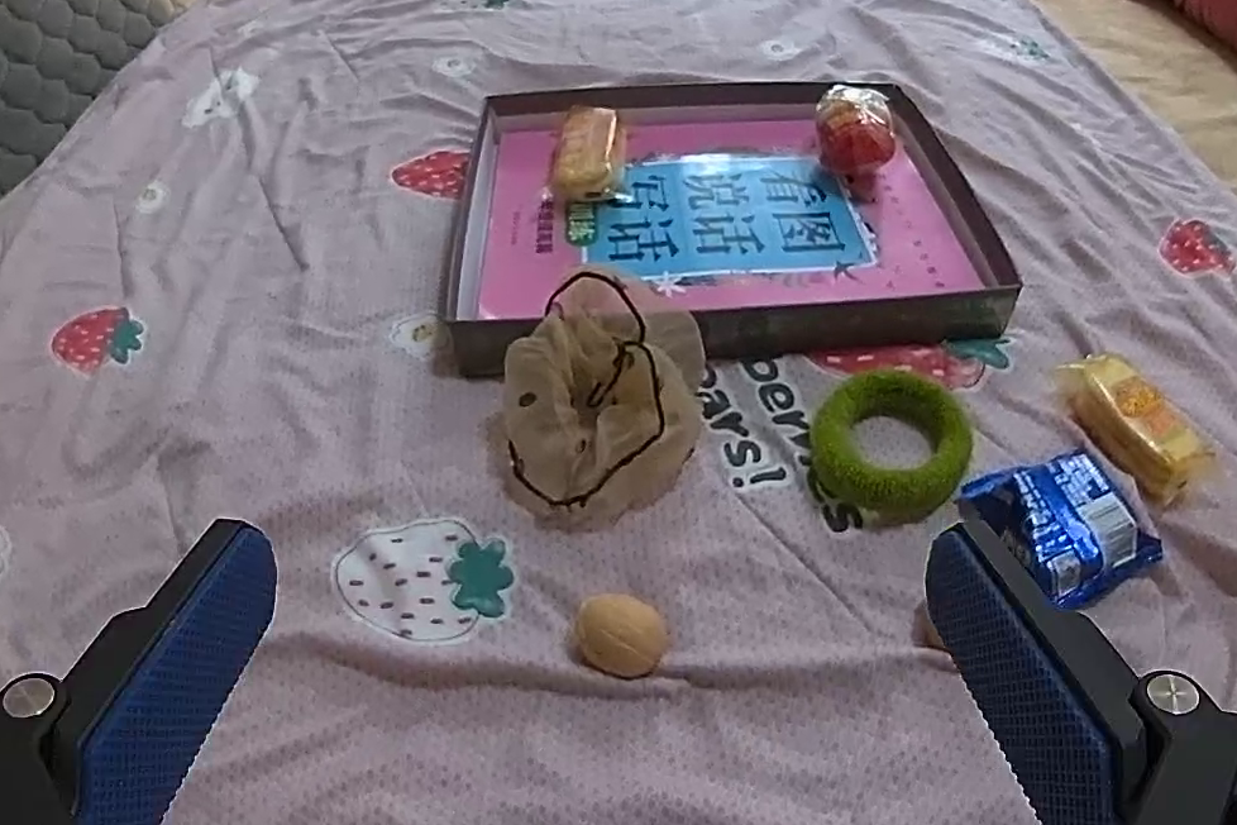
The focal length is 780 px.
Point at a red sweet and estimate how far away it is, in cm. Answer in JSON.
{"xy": [855, 130], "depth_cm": 46.5}
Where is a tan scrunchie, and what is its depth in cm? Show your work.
Position in the image: (602, 414)
Edge pixels: (597, 527), (608, 281)
Apparent span = √((608 - 597)² + (527 - 281)²) = 246 px
Actual span ≈ 10.8 cm
Depth = focal length · actual span / apparent span = 780 · 10.8 / 246 = 34.2 cm
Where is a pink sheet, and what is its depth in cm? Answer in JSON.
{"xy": [215, 319], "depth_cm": 41.7}
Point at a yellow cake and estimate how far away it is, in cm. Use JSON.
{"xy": [1133, 428], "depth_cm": 29.9}
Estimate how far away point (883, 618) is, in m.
0.271
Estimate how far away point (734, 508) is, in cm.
32.1
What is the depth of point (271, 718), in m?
0.246
